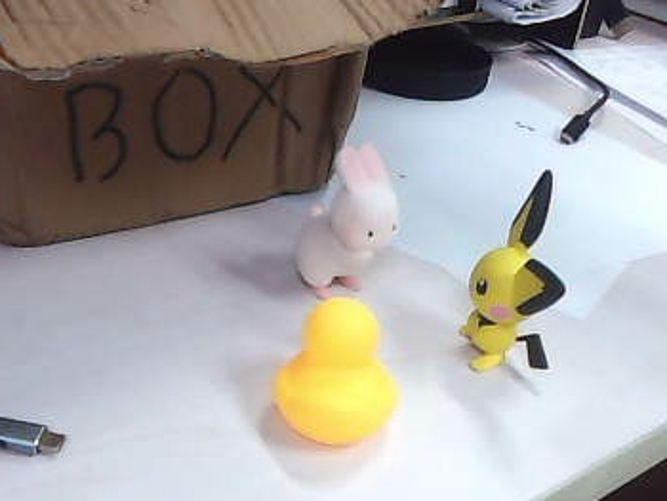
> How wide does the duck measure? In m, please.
0.038 m
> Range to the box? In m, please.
0.290 m
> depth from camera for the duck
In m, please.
0.297 m
